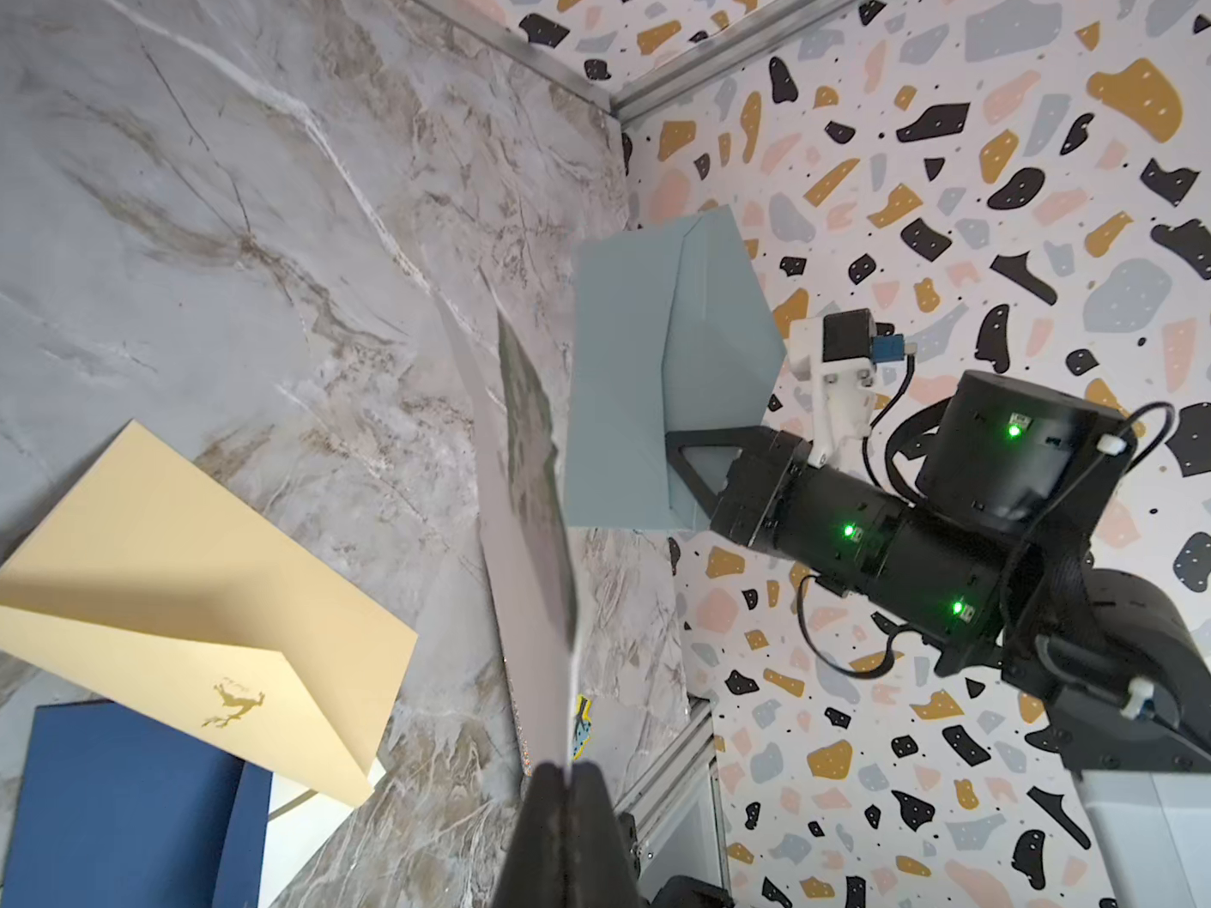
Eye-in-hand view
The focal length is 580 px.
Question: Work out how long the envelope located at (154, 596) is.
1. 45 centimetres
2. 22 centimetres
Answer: 2.

